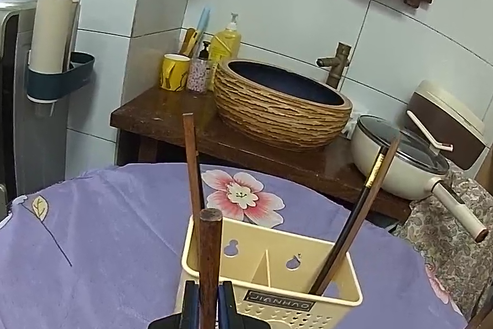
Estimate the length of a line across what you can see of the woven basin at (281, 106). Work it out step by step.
Physical size ≈ 35.4 cm
Edges: (211, 84), (342, 130)
Size in pixels = √((342 - 211)² + (130 - 84)²) = 139 px
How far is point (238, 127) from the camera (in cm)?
83.7
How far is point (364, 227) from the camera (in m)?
0.604
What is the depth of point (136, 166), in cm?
58.2
